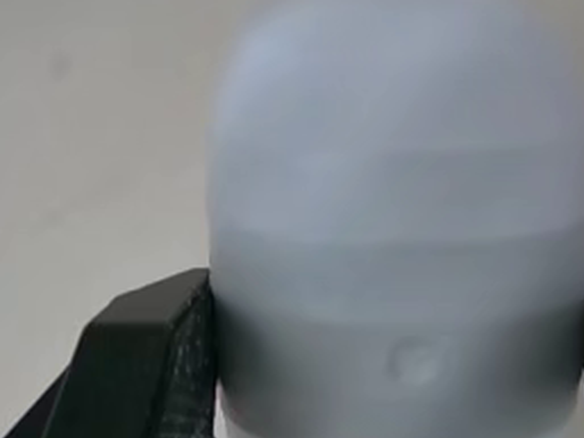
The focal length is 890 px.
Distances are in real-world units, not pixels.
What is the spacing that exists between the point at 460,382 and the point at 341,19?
0.120 ft

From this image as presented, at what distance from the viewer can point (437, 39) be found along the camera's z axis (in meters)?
0.084

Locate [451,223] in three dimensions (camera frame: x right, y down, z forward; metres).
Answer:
(0.015, 0.000, 0.082)

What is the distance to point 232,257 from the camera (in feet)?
0.291

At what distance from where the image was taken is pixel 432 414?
0.279 feet

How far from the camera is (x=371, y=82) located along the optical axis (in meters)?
0.082

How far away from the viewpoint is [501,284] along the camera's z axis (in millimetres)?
83

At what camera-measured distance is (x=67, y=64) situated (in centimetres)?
13.2

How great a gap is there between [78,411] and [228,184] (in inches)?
1.17

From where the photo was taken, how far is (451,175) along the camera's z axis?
0.081 m

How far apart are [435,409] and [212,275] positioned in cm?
2.6

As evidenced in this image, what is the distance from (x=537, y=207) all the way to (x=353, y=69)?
0.022 meters

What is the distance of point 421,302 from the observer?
83 mm

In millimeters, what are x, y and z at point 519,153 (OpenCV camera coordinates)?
(21, -6, 83)

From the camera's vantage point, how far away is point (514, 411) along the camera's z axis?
87mm

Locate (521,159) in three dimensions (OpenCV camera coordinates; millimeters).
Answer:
(22, -6, 83)
